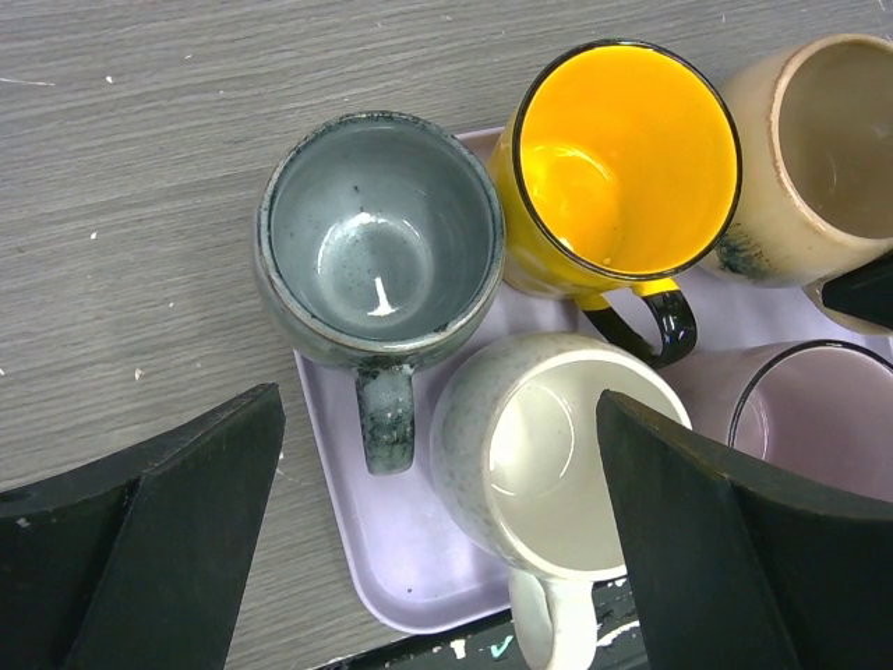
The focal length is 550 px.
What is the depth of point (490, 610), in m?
0.257
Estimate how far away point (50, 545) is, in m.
0.062
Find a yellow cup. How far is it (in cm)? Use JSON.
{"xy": [628, 154], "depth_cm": 25.2}
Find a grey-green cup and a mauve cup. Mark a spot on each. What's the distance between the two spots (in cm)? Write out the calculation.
Grey-green cup: at (377, 231), depth ≈ 25.1 cm
Mauve cup: at (796, 405), depth ≈ 26.0 cm
Gap in the image plane ≈ 21.5 cm
Depth gap = 26.0 − 25.1 = 0.9 cm
Straight-line distance = √(gap in the image plane² + depth gap²) = √(21.5² + 0.9²) = 21.5 cm
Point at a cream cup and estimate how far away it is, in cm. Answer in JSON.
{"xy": [551, 447], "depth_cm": 25.8}
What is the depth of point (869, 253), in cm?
20.6
